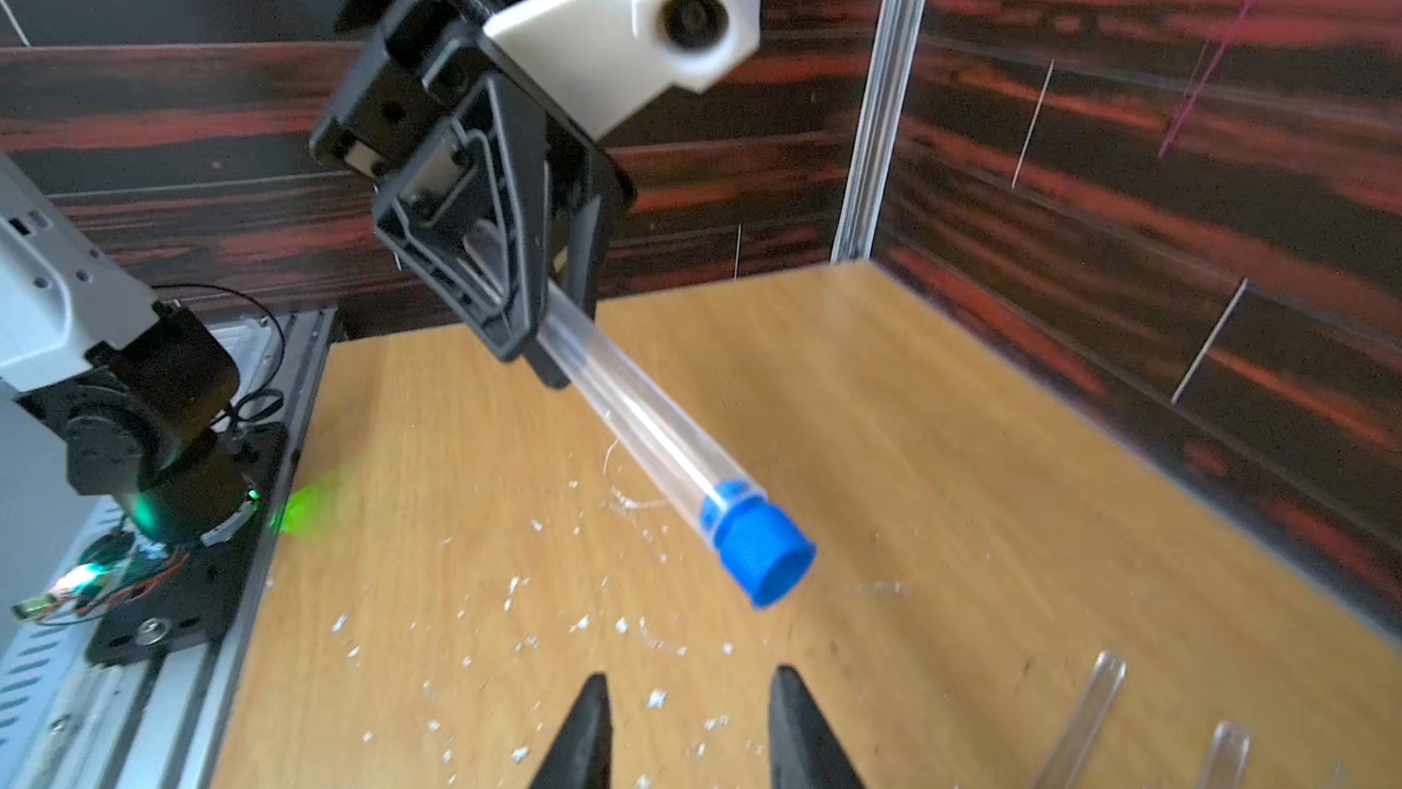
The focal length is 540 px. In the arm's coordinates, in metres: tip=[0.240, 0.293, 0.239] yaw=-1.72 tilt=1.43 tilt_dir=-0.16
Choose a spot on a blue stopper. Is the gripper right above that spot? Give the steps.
Blue stopper: at (762, 546)
Going straight down, the gripper lands: below the image
Gap right in the image ≈ 0.014 m
Gap up in the image ≈ 0.018 m
Image right, in the arm's axes = (cos(yaw), sin(yaw)) = (cos(-1.72), sin(-1.72)) = (-0.149, -0.989)
Image up, in the arm's axes = (-sin(yaw), cos(yaw)) = (0.989, -0.149)
Move = gap right * image right + gap up * image up = 0.014 * (-0.149, -0.989) + 0.018 * (0.989, -0.149) = (0.016, -0.017) m
Target = tip + move = (0.240, 0.293) + (0.016, -0.017) = (0.256, 0.276) m
Length of the move = sqrt(0.016^2 + (-0.017)^2) = 0.023 m
Lined up (within 0.02 m)? 0.023 >= 0.02, so no
